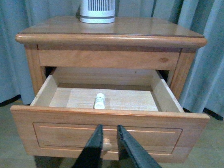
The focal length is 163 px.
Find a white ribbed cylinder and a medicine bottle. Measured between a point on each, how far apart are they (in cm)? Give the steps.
White ribbed cylinder: at (97, 9), depth ~ 51.4 cm
Medicine bottle: at (99, 101), depth ~ 42.2 cm
Gap across the image ~ 29.0 cm
Depth gap = 51.4 - 42.2 = 9.2 cm
Straight-line distance = sqrt(gap across the image**2 + depth gap**2) = sqrt(29.0**2 + 9.2**2) = 30.4 cm
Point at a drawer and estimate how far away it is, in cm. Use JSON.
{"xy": [46, 115], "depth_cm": 29.1}
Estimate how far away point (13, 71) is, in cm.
84.4
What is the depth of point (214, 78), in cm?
71.9
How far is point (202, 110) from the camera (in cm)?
82.5
